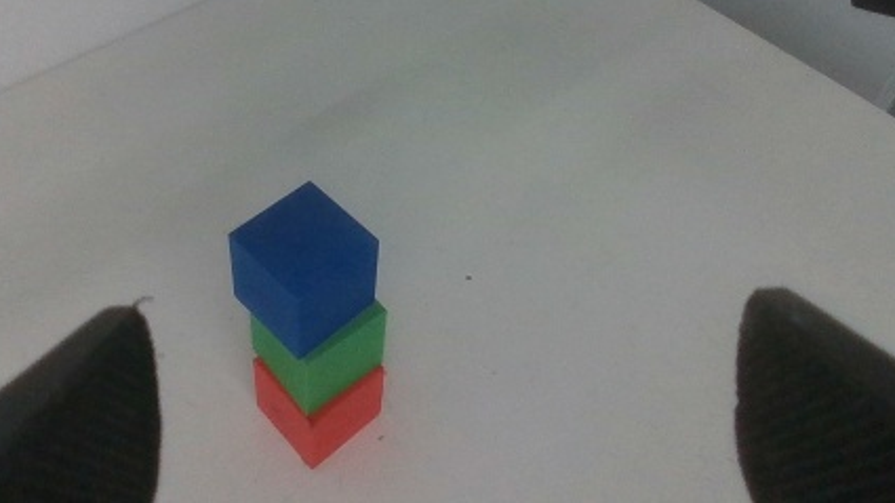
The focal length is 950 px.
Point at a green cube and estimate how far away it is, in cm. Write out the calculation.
Location: (314, 375)
Edge pixels: (267, 366), (383, 354)
Span in the image = sqrt((383 - 267)^2 + (366 - 354)^2) = 117 px
Actual span ≈ 5.9 cm
Depth = focal length * actual span / span in the image = 950 * 5.9 / 117 = 47.9 cm
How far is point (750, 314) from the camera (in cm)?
11.4
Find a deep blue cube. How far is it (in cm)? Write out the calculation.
Location: (304, 251)
Edge pixels: (256, 218), (355, 317)
Span in the image = sqrt((355 - 256)^2 + (317 - 218)^2) = 140 px
Actual span ≈ 6.9 cm
Depth = focal length * actual span / span in the image = 950 * 6.9 / 140 = 46.8 cm
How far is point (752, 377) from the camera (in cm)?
11.4
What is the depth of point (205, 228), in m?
0.648
